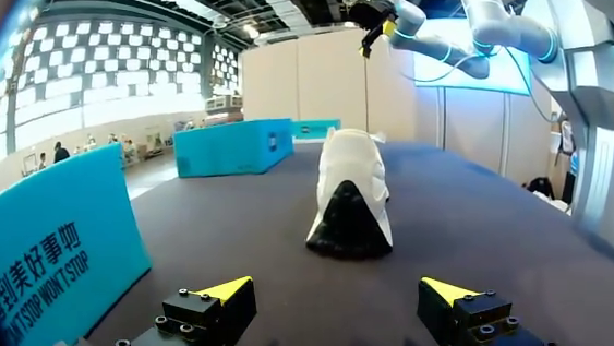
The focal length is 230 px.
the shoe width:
72 millimetres
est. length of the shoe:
123 millimetres
